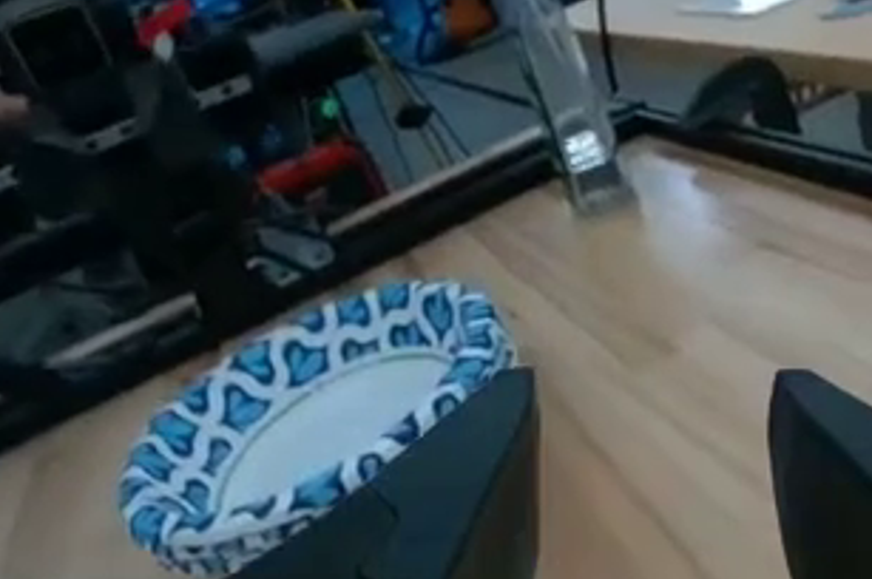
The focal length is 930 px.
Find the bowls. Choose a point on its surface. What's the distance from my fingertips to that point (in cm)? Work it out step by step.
Where the fingertips would meet: pixel (653, 406), depth ≈ 10.9 cm
Bowls: pixel (319, 429), depth ≈ 46.1 cm
Forward = object depth - fingertip depth = 46.1 - 10.9 = 35.2 cm
Right of the fingertips ≈ -13.2 cm
Down from the fingertips ≈ 7.2 cm
Distance = √(forward² + right² + down²) = √(35.2² + (-13.2)² + 7.2²) = 38.3 cm
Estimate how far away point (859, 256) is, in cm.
47.7
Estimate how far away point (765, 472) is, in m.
0.355
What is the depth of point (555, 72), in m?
0.626
